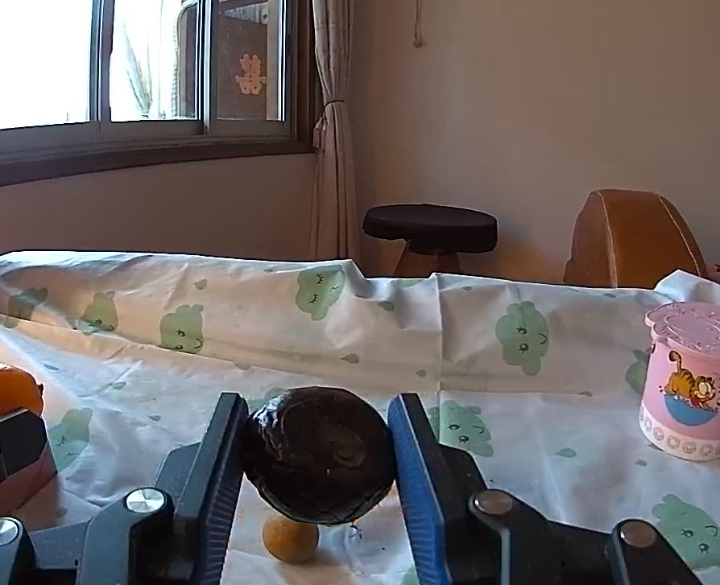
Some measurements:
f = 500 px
If you measured from the camera, would the point at <134, 389> or the point at <186, 16> be closer? Answer: the point at <134, 389>
Is the point at <254, 545> or is the point at <410, 35> the farther one from the camera? Answer: the point at <410, 35>
dist the point at <186, 16> to the point at <583, 554>? Answer: 208.0 cm
Is the point at <619, 184> less than 400 cm out from the lens? Answer yes or no. Answer: yes
Is the point at <139, 403> in excess of 54 cm from the lens? Answer yes or no. Answer: no
Tell me the distance from the viewpoint to the point at <583, 554>. Answer: 7.1 cm
